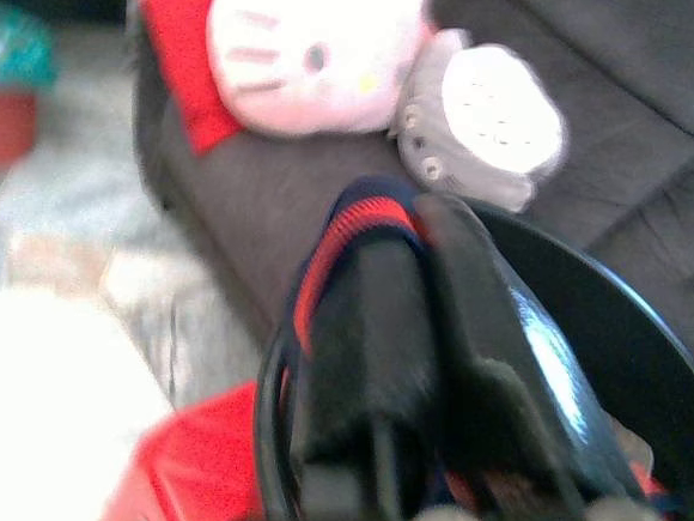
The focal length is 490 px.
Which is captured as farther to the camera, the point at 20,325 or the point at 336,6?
the point at 20,325

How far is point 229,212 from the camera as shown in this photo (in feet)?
2.69

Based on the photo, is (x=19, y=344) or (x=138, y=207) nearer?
(x=19, y=344)

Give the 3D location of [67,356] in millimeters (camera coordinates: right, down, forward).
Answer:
(-514, 177, 904)

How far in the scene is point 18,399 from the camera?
0.83 metres

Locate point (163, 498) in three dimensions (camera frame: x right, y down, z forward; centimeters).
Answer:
(-16.4, 21.3, 43.7)

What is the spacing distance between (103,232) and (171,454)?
2.639 ft

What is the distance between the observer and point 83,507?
30.09 inches

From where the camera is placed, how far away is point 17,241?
102.3 cm

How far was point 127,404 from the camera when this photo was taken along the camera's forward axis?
0.88 m

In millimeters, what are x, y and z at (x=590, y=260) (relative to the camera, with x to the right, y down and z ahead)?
(192, 0, 376)

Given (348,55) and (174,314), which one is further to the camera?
(174,314)

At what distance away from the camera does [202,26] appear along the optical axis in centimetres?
73.7

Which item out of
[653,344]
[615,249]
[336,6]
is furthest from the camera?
[615,249]

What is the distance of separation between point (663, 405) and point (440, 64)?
632 mm

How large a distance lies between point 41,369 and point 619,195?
1.09 m

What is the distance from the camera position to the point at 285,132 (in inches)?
30.35

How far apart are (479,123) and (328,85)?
24.7 cm

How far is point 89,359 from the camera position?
2.993ft

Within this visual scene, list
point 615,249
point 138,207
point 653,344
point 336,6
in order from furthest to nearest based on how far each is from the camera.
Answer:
point 138,207 → point 615,249 → point 336,6 → point 653,344

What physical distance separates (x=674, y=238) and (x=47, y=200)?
1.30 meters

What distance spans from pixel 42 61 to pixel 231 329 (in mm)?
682

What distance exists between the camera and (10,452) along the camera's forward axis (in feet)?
2.56
